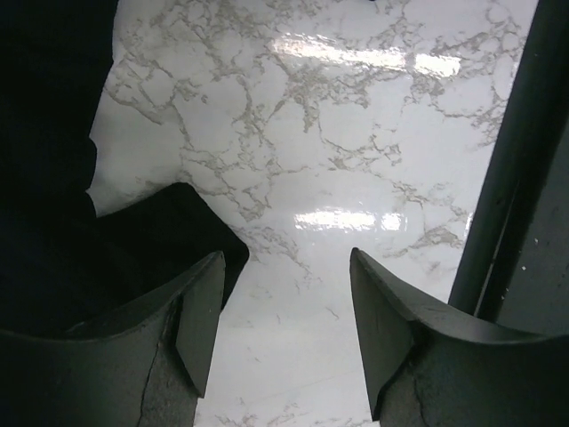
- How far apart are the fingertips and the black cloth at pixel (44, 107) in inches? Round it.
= 5
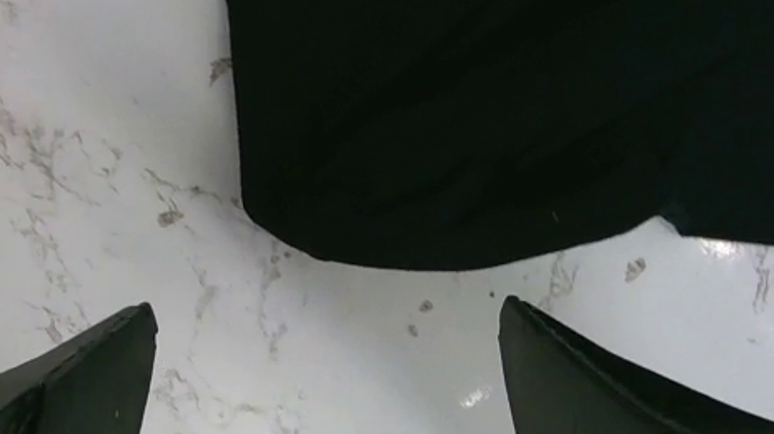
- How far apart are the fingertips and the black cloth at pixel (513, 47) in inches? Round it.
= 5
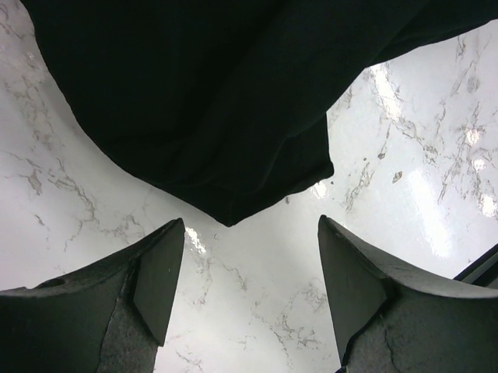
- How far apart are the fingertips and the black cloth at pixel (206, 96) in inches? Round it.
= 3
